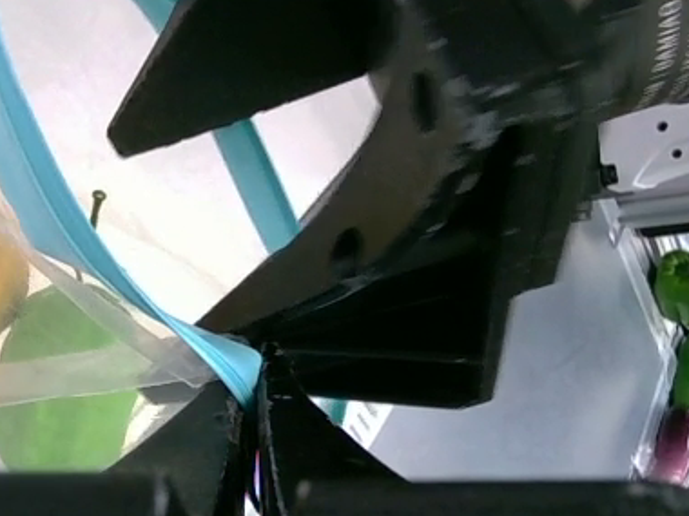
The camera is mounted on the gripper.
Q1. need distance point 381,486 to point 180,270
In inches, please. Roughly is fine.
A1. around 15 inches

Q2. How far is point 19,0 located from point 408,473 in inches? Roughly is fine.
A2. around 16 inches

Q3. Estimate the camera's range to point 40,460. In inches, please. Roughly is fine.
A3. around 12 inches

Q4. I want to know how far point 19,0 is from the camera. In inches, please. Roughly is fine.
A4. around 13 inches

